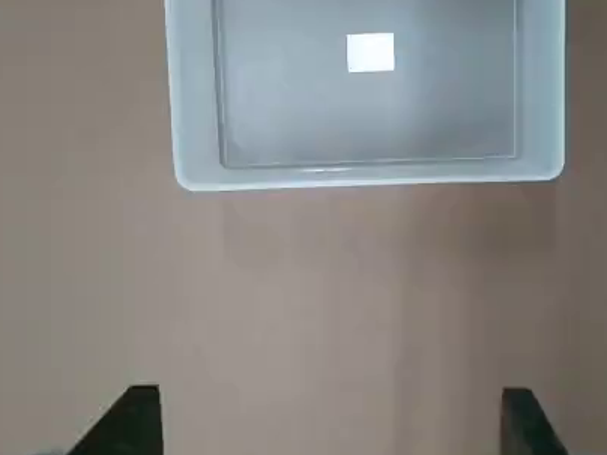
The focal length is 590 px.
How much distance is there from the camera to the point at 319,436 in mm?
619

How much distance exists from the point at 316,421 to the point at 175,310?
0.19 metres

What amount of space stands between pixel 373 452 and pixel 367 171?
0.30 meters

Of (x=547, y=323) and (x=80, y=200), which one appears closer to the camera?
(x=547, y=323)

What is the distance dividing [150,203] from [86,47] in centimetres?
16.6

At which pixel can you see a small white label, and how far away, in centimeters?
[370, 51], 56.0 centimeters

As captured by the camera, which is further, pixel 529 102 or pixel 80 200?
pixel 80 200

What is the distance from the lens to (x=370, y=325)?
0.60m

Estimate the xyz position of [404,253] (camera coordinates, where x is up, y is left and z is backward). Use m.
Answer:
(-0.026, -0.102, -0.582)

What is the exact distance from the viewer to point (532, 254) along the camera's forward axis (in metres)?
0.57

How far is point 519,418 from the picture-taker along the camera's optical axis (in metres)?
0.12

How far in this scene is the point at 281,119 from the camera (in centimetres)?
58.1

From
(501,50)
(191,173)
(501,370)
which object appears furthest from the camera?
(501,370)

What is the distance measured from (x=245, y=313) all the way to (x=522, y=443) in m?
0.51

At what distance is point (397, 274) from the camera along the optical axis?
58.5 centimetres

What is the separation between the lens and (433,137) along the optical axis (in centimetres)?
56.5

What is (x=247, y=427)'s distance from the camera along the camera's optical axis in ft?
2.06

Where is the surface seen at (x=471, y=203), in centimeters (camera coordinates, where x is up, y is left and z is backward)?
(2.4, -16.7, -56.7)
